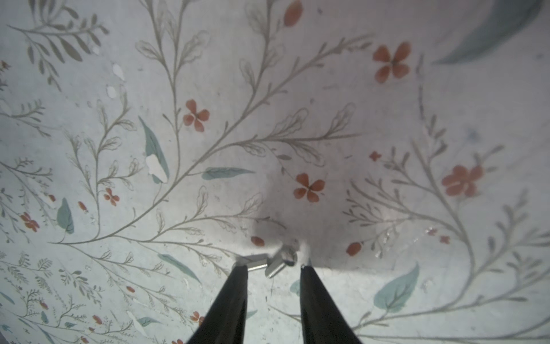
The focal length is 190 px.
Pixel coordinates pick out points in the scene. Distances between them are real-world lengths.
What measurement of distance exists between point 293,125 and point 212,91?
0.132ft

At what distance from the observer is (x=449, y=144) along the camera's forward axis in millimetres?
72

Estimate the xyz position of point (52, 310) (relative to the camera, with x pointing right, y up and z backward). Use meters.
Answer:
(-0.246, -0.149, -0.214)

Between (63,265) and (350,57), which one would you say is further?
(63,265)

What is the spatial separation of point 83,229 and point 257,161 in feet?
0.521

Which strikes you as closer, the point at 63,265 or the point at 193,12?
the point at 193,12

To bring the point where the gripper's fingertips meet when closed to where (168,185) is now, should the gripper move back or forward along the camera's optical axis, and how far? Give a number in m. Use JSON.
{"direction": "forward", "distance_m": 0.019}

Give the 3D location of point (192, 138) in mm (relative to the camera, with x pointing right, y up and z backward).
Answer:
(-42, 15, -100)

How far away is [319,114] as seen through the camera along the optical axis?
0.081 meters

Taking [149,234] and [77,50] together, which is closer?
[77,50]

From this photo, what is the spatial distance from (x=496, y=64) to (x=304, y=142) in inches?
2.62

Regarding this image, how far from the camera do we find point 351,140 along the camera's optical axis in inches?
3.18

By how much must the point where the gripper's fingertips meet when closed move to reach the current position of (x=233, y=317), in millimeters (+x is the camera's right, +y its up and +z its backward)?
(-14, 1, 27)

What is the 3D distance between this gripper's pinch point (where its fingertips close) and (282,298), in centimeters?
3.5

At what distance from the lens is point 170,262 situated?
0.136 meters

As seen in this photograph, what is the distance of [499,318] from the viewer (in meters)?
0.088

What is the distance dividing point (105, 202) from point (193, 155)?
8.5 centimetres

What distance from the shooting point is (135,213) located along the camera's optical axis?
0.129 m

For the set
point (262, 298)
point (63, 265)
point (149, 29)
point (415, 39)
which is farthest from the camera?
point (63, 265)

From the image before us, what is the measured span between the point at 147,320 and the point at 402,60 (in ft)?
0.807

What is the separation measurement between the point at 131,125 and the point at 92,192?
66 millimetres

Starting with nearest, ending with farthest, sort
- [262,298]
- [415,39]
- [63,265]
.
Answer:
[415,39], [262,298], [63,265]

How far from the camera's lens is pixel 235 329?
75 millimetres

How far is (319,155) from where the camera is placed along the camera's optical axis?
86 mm

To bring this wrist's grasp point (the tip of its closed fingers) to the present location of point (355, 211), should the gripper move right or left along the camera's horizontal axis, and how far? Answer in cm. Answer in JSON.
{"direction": "right", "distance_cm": 3.8}

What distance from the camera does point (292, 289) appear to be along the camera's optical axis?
0.115 meters

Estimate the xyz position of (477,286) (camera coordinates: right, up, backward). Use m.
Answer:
(0.092, -0.049, -0.086)
